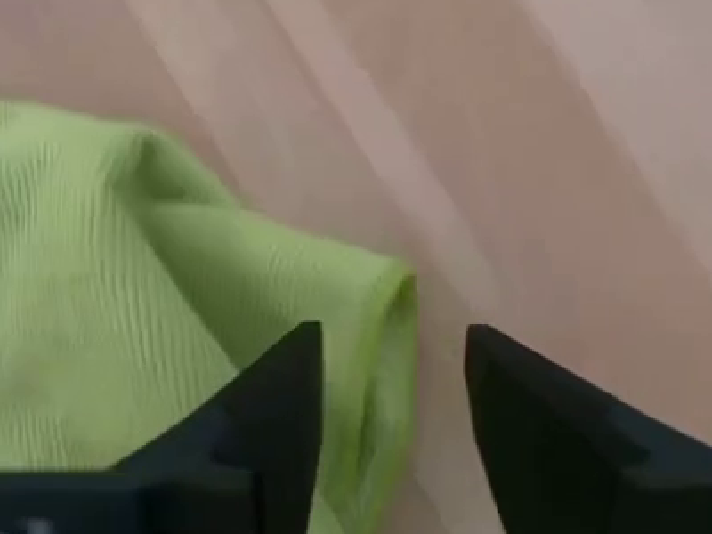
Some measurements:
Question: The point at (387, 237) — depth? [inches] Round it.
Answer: Around 6 inches

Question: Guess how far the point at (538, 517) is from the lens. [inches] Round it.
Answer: Around 3 inches

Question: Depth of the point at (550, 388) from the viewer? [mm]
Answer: Around 80 millimetres

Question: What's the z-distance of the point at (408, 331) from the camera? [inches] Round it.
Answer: Around 6 inches

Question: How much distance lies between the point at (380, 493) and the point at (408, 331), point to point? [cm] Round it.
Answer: Around 4 centimetres

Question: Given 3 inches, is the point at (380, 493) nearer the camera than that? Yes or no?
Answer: No

